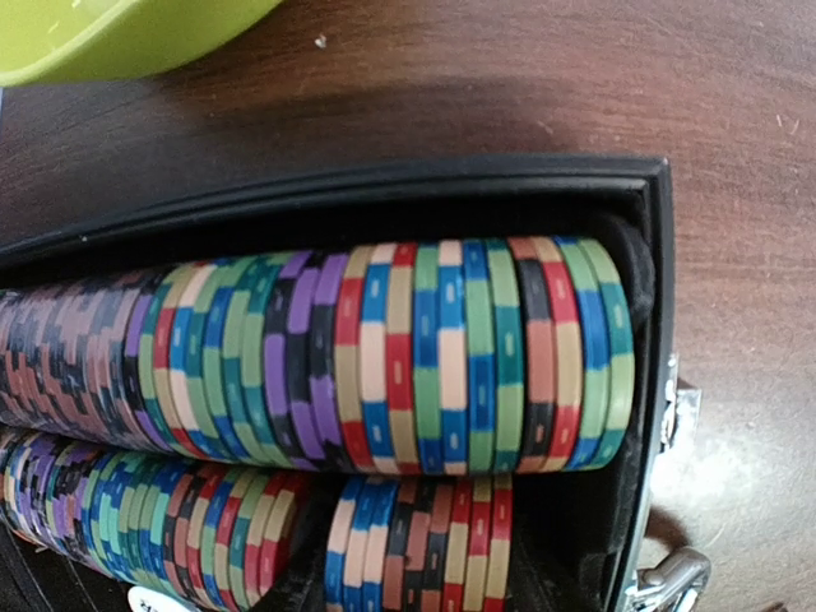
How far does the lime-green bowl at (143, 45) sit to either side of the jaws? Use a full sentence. The TCP must translate sideways to align with the lime-green bowl at (143, 45), by 5.2 cm left.
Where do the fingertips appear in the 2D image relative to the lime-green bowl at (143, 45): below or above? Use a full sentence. In the 2D image, the fingertips are below the lime-green bowl at (143, 45).
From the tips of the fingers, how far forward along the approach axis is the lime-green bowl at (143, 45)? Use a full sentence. Only counting the approach direction, the lime-green bowl at (143, 45) is forward of the fingertip plane by 0.8 cm.
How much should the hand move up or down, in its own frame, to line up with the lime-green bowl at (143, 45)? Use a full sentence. From the hand camera's perspective, the lime-green bowl at (143, 45) is offset from the gripper centerline by 10.8 cm up.
